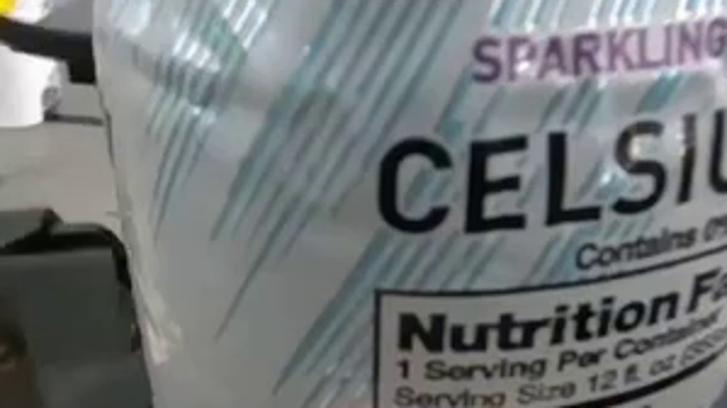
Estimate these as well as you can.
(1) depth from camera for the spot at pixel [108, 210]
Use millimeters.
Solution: Somewhere near 2208 mm.
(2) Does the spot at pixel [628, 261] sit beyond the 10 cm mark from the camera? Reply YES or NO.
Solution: NO
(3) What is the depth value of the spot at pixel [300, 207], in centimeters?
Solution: About 5.0 cm.
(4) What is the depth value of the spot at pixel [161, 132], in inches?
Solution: Looks like 2.1 in.
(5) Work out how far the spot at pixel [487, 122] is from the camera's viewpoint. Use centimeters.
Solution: 4.7 cm.
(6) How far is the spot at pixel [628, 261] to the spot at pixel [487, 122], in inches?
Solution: I'd say 0.6 in.
